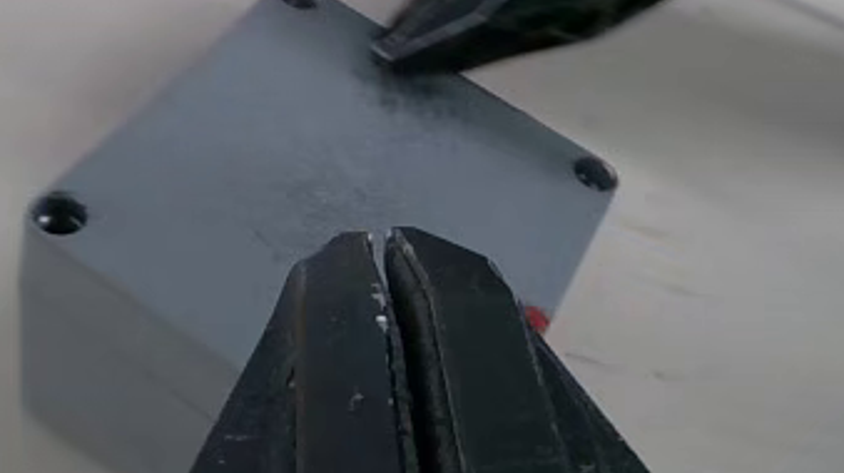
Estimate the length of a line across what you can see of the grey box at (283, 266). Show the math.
Real span ≈ 9.1 cm
Opposite edges: (81, 448), (482, 87)
Apparent span = √((482 − 81)² + (448 − 87)²) = 540 px
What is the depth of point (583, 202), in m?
0.158
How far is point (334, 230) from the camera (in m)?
0.143
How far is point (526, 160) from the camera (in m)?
0.160
